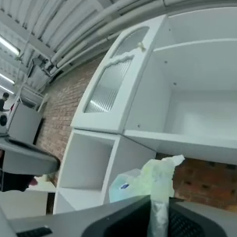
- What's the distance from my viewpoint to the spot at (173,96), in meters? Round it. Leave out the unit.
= 0.53
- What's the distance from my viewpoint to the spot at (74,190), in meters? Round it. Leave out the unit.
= 0.46
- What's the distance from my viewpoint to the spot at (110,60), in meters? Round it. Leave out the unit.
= 0.55
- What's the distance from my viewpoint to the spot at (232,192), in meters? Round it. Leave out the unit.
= 0.25
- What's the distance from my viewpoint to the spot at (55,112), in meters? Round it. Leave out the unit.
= 1.91
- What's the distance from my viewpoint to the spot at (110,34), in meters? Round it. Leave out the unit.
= 1.46
